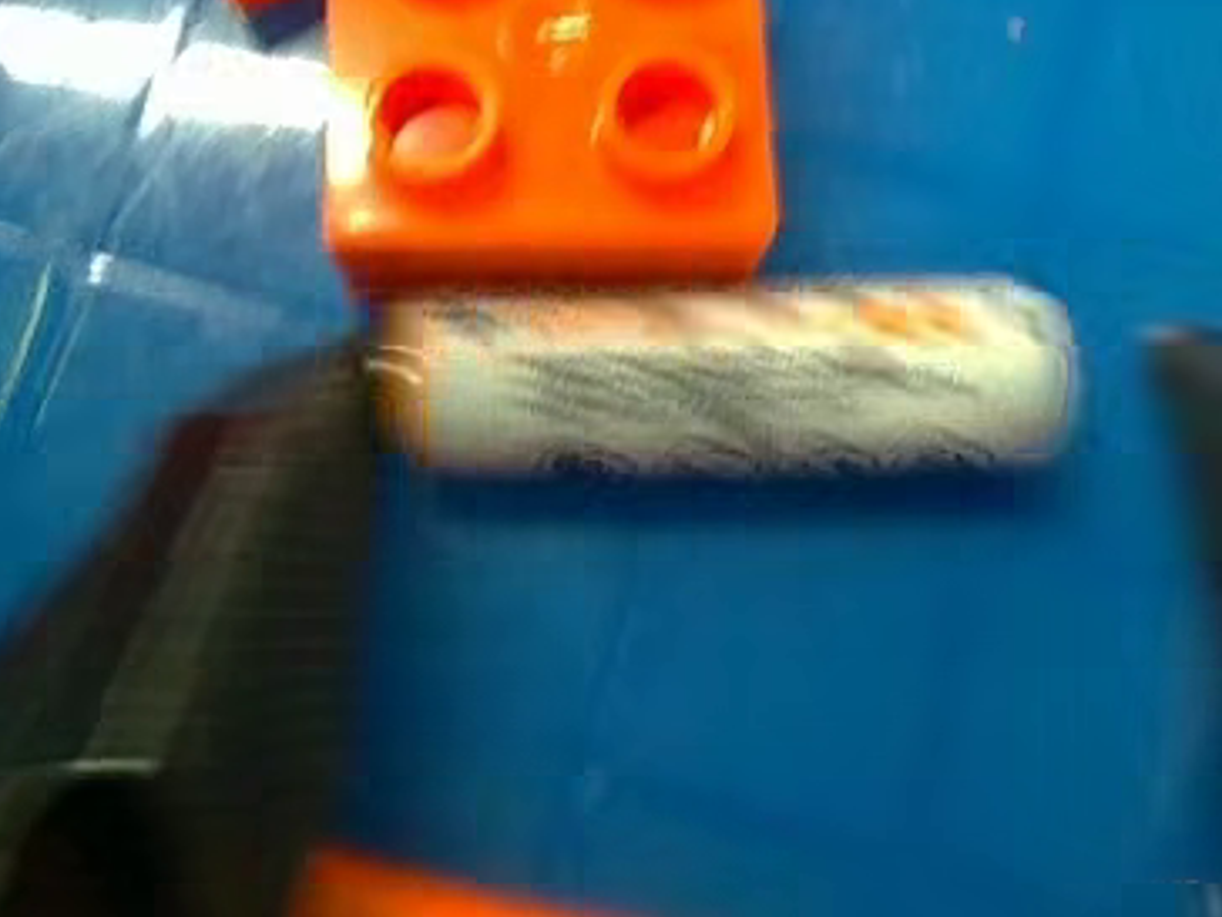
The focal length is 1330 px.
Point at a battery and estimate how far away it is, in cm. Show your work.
Position in the image: (720, 374)
Edge pixels: (385, 389), (1076, 368)
Apparent span = √((1076 − 385)² + (389 − 368)²) = 691 px
True span ≈ 4.9 cm
Distance = focal length × true span ÷ apparent span = 1330 × 4.9 ÷ 691 = 9.4 cm
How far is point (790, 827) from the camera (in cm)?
9.3
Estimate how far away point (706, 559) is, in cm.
9.8
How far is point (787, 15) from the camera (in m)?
0.112
